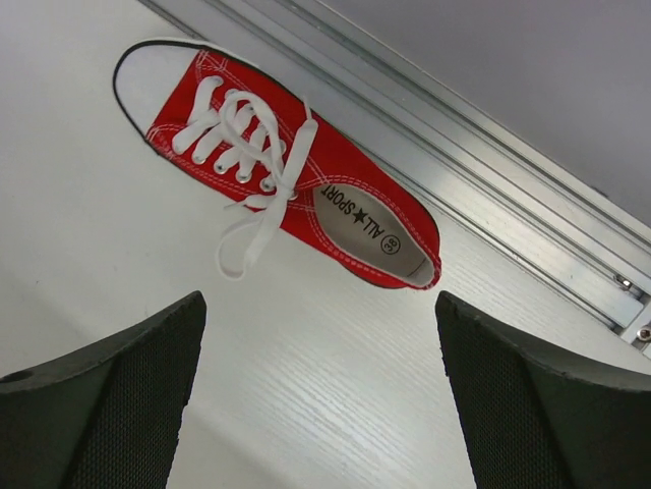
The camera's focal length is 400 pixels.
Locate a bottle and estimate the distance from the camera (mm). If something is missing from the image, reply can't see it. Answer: can't see it
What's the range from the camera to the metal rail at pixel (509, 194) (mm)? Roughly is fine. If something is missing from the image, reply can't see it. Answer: 279
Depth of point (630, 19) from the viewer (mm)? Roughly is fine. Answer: 261
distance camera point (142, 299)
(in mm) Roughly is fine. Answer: 312
